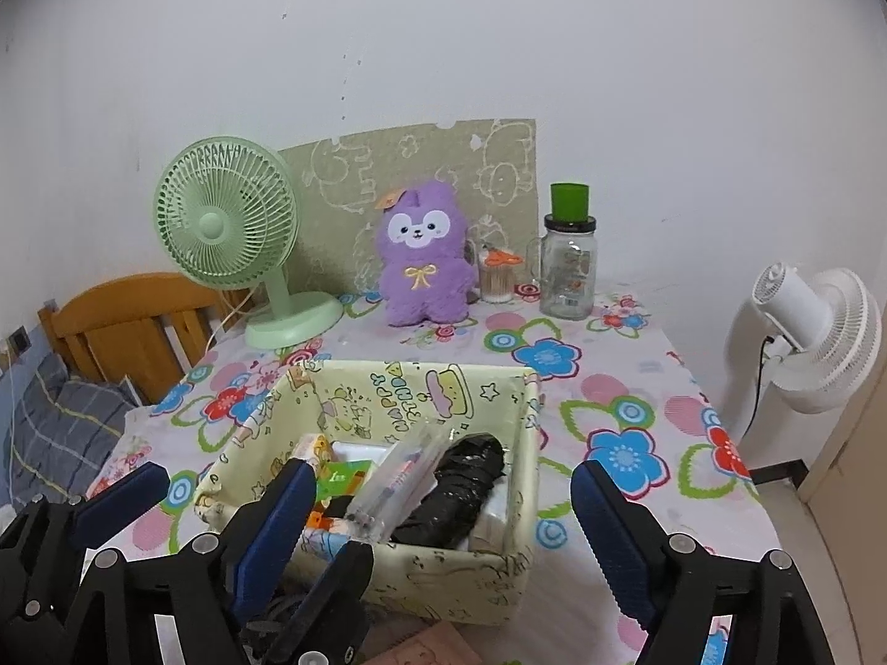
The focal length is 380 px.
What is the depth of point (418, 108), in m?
0.505
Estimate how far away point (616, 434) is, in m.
0.333
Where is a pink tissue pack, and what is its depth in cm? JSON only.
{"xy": [433, 659], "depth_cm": 18.1}
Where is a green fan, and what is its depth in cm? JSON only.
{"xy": [223, 203], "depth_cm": 38.4}
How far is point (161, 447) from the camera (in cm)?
37.0
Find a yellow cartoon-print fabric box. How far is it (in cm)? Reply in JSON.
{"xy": [357, 402], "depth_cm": 31.0}
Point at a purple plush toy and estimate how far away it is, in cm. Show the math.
Location: (426, 278)
Edge pixels: (381, 256), (463, 250)
Apparent size = sqrt((463 - 381)^2 + (256 - 250)^2) = 82 px
Physical size: about 12.1 cm
Depth = focal length * physical size / apparent size = 380 * 12.1 / 82 = 56.1 cm
